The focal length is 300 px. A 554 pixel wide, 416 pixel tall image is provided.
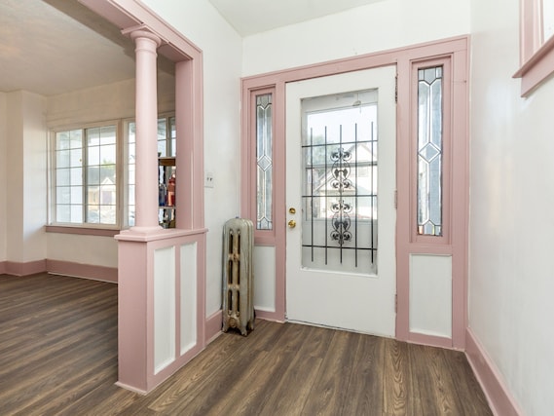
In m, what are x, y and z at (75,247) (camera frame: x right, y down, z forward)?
(-2.97, 0.59, 4.25)

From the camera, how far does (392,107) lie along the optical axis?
7.78ft

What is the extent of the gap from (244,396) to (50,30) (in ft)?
11.5

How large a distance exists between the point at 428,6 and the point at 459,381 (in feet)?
8.48

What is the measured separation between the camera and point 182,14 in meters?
2.06

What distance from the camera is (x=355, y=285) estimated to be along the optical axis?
247cm

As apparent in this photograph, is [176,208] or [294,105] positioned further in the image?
[294,105]

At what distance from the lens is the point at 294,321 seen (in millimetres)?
2669

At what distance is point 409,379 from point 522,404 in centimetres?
62

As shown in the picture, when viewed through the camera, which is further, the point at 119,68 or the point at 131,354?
the point at 119,68

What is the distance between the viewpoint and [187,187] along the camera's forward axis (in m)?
2.16

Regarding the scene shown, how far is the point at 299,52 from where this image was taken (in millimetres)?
2648

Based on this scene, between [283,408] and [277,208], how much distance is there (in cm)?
155

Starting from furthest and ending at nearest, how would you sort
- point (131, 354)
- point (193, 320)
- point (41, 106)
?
point (41, 106) > point (193, 320) > point (131, 354)

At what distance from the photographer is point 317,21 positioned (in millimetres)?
2582

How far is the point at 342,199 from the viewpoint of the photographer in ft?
8.40

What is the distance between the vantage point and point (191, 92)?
7.08 ft

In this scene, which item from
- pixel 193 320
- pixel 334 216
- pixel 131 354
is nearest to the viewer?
pixel 131 354

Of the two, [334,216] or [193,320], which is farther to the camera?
[334,216]

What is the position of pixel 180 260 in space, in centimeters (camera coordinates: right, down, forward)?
(-66, 36, 199)

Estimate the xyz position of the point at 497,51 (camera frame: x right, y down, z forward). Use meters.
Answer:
(1.22, -0.87, 1.70)

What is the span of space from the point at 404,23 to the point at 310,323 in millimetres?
2550

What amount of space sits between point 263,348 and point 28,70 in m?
4.24
